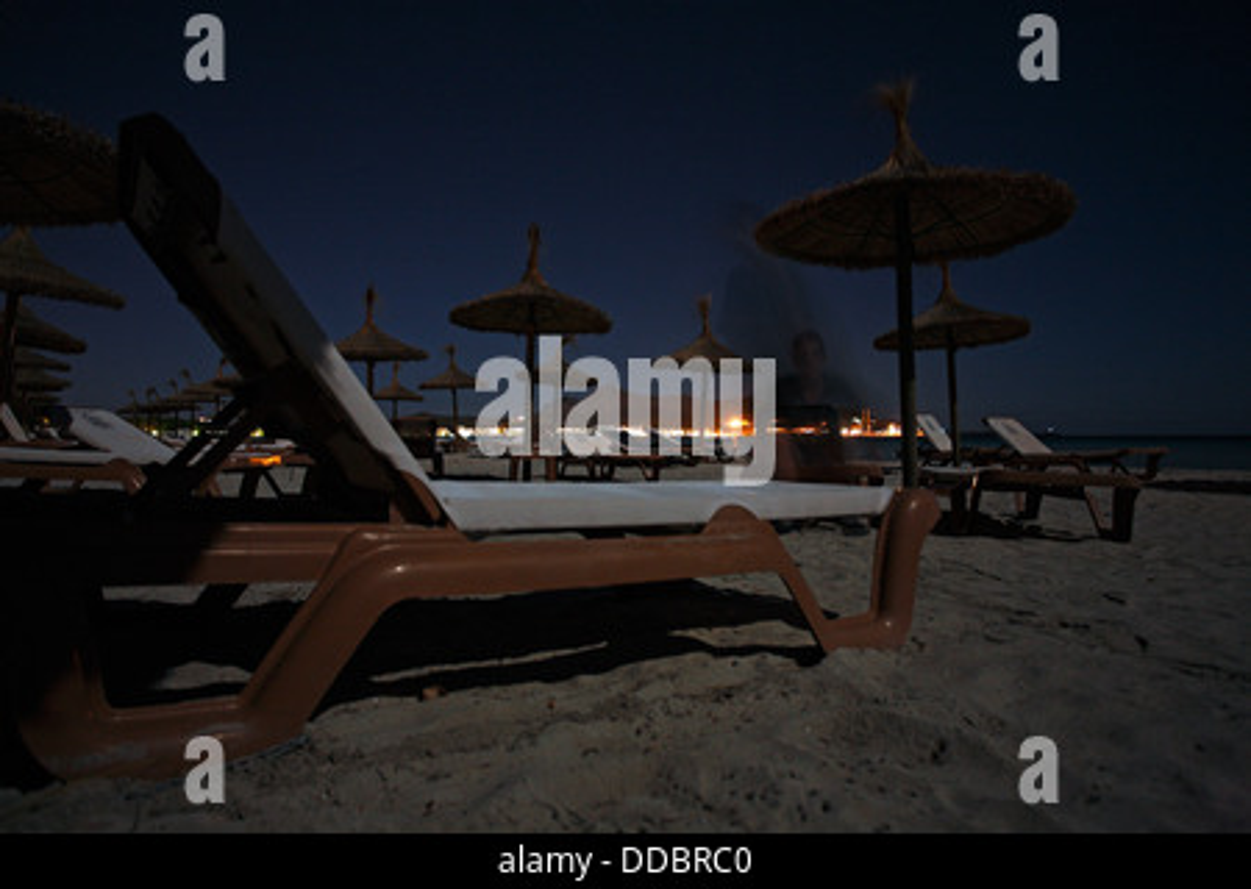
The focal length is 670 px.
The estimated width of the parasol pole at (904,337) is 0.3ft.
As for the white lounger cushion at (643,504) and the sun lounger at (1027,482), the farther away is the sun lounger.
